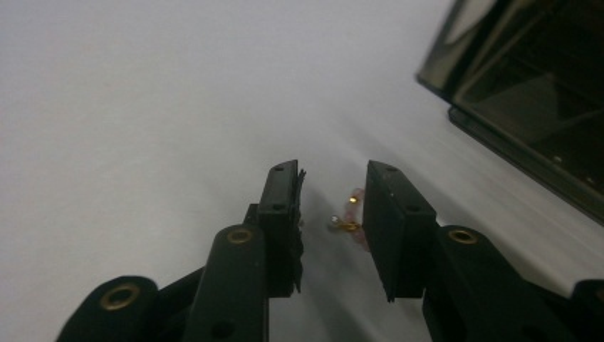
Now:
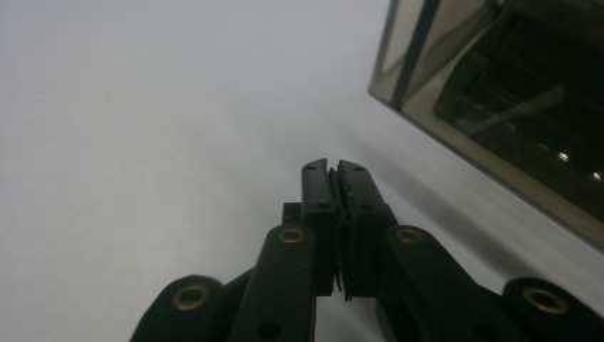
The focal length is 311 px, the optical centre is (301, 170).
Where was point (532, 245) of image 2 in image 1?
[551, 255]
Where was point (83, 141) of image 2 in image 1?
[80, 127]
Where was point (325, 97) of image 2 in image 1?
[338, 96]
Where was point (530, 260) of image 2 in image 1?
[551, 270]
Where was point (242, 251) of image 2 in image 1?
hidden
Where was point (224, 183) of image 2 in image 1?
[232, 178]
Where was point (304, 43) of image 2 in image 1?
[316, 41]
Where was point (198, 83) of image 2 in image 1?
[206, 74]
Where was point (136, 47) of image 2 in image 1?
[141, 35]
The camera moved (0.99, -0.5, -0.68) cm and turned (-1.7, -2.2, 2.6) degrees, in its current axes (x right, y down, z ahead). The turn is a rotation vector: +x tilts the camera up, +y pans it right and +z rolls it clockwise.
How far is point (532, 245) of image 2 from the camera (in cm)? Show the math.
Same point in image 1: (551, 255)
Lens distortion: small
Corrected for the turn = (551, 255) rotated by (1.7, 2.2, -2.6) degrees = (573, 236)
Shift in x = 573 - 532 = 41 px
Pixels from centre = 573 - 301 = 272 px
Depth = (focal length * move right - pixels from centre * move ahead) / shift = (311 * 0.99 - 272 * (-0.68)) / 41 = (307.89 - (-184.96)) / 41 = 492.85 / 41 = 12.0 cm
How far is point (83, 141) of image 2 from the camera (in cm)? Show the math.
Same point in image 1: (80, 127)
Lens distortion: small
Corrected for the turn = (80, 127) rotated by (1.7, 2.2, -2.6) degrees = (95, 128)
Shift in y = 128 - 141 = -13 px
Pixels from centre = 128 - 170 = -42 px
Depth = (focal length * move down - pixels from centre * move ahead) / shift = (311 * (-0.5) - (-42) * (-0.68)) / (-13) = (-155.5 - 28.56) / (-13) = -184.06 / (-13) = 14.2 cm
